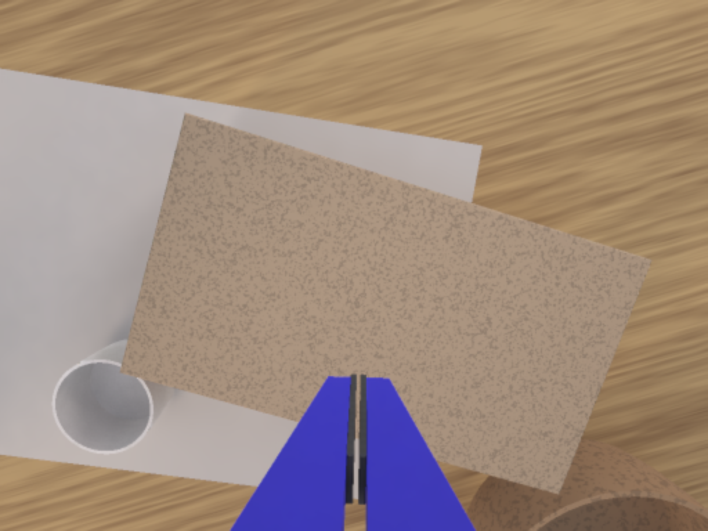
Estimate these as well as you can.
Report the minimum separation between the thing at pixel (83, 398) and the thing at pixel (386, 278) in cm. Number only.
1.3
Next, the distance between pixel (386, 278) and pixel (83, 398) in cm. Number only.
19.9
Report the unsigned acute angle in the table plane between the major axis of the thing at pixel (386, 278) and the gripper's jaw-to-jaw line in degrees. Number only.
16
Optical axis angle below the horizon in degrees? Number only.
81
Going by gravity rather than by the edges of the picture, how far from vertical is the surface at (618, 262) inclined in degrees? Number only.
90
